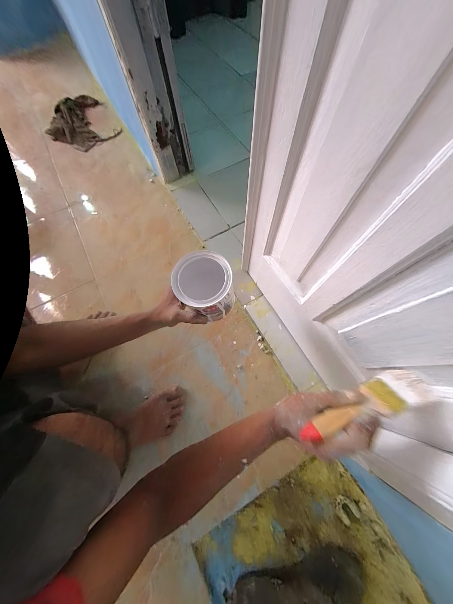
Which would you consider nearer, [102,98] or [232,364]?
[232,364]

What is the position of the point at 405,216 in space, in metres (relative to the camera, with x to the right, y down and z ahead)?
(0.167, -0.080, 0.178)

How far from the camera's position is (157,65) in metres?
0.58

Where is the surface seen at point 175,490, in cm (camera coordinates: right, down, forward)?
(-7.5, 27.9, 28.3)

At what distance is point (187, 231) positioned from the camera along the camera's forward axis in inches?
30.61

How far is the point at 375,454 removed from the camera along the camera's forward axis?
0.32m

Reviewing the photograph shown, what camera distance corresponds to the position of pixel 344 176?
21.0 cm

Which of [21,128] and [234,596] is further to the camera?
[21,128]

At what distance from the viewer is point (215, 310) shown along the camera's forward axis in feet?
1.17

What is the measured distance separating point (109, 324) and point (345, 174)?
44.8 centimetres

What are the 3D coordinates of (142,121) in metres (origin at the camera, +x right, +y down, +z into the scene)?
(-0.289, -0.621, 0.661)

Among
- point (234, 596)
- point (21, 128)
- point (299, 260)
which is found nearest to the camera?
point (299, 260)

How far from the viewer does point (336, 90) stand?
0.597 ft

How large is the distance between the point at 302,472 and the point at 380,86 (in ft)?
2.36

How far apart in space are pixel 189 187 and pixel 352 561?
125.8 cm

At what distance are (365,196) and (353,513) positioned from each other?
69.0cm

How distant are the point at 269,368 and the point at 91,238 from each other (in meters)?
0.87

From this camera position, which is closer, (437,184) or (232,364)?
(437,184)

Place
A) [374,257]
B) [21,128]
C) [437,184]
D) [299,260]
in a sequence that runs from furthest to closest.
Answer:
[21,128] > [299,260] > [374,257] > [437,184]

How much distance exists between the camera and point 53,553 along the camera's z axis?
0.15 m

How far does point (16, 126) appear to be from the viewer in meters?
1.10

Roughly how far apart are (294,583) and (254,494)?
0.529 feet

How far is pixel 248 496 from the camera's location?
47.0 centimetres
